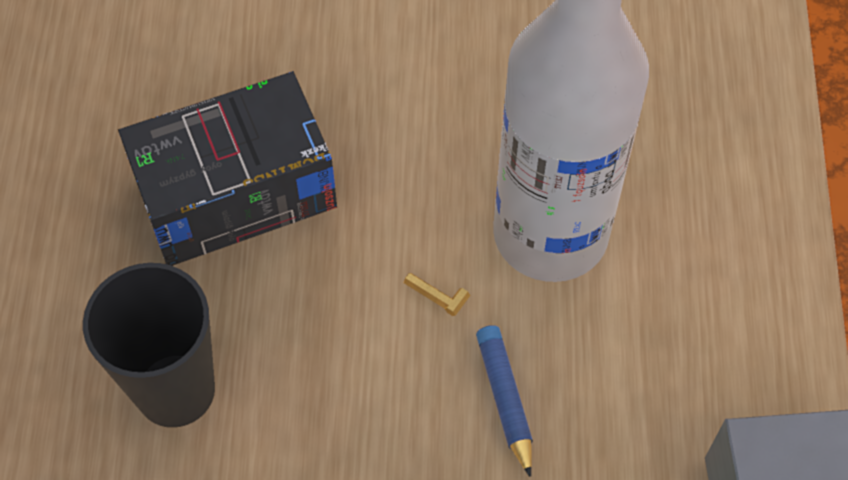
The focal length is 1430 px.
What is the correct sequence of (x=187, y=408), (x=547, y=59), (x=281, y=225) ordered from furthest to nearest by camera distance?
(x=281, y=225) → (x=187, y=408) → (x=547, y=59)

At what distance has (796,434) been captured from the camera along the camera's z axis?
793 mm

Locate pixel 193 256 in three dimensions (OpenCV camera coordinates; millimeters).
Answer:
(-149, 11, 920)

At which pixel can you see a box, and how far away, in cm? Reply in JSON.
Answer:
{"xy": [230, 167], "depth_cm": 87.8}

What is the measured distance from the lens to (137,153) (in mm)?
883

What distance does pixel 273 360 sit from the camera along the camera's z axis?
0.89 meters

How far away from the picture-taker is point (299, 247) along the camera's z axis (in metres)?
0.93

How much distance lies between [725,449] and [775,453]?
0.094 feet

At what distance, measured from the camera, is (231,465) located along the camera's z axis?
85.8 cm

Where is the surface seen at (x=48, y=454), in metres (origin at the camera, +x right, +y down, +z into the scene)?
(-0.227, 0.130, 0.861)

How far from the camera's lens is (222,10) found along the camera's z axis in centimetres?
101.5

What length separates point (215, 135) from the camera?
0.89 metres

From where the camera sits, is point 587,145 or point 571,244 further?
point 571,244

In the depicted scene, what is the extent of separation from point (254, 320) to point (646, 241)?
0.26m

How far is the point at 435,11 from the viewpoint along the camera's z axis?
1.01m

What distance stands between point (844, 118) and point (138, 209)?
1.08 meters

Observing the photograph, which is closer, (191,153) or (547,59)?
(547,59)

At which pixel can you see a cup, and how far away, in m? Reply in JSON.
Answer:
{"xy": [154, 337], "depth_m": 0.863}

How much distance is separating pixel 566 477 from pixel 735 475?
4.41 inches
